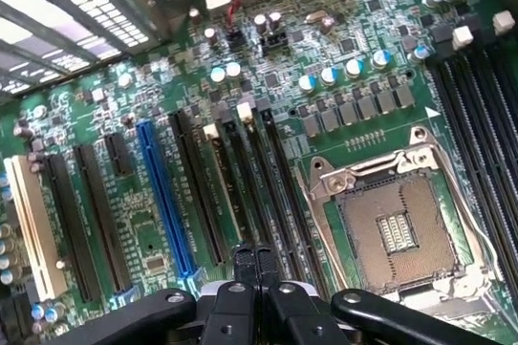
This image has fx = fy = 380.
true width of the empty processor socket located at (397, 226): 48 millimeters
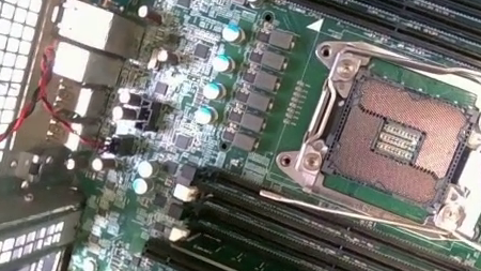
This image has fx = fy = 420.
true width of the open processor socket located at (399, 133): 61 millimeters
